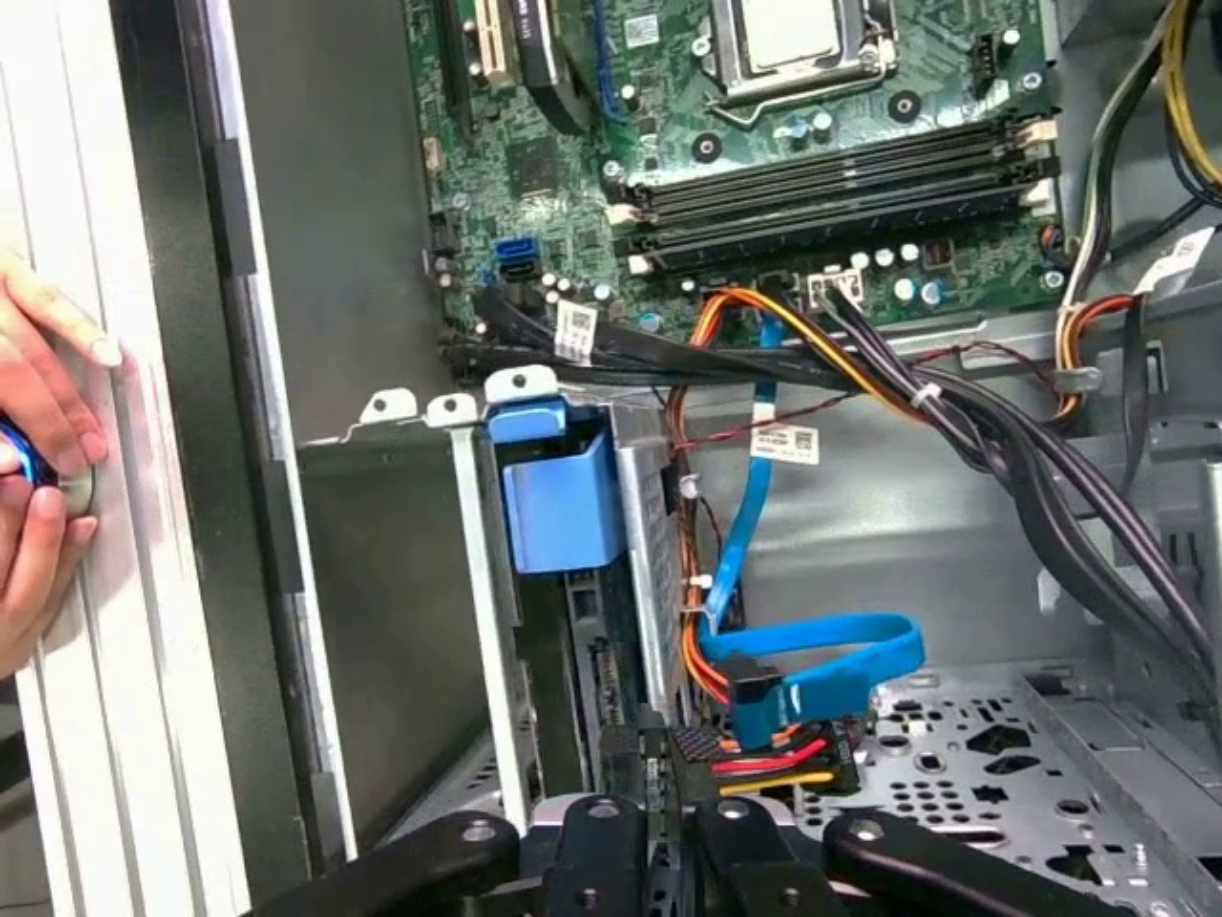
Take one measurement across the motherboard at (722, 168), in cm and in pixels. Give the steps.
Real size ≈ 24.2 cm
Edge pixels: (426, 168), (1056, 168)
Apparent size = 1056 - 426 = 630 px
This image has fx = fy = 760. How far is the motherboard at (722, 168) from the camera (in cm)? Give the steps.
Distance from the camera = focal length × real size / apparent size = 760 × 24.2 / 630 = 29.2 cm
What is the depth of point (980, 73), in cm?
27.0
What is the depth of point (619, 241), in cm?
29.1
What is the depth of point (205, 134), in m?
0.175
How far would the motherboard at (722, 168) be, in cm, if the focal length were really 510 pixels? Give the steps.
Distance from the camera = focal length × real size / apparent size = 510 × 24.2 / 630 = 19.6 cm
